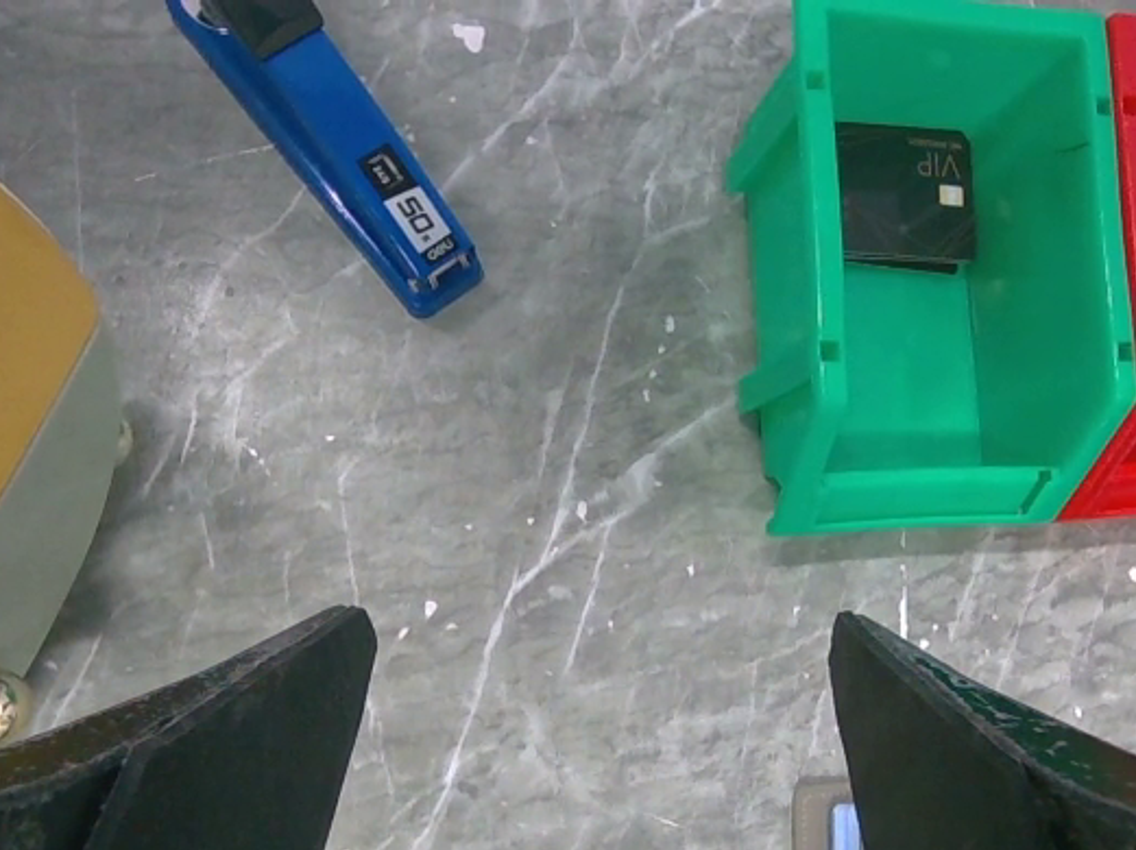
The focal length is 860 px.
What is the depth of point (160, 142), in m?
0.304
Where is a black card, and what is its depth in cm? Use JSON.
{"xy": [903, 175], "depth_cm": 35.3}
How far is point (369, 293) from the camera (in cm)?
31.6
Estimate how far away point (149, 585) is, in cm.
29.4
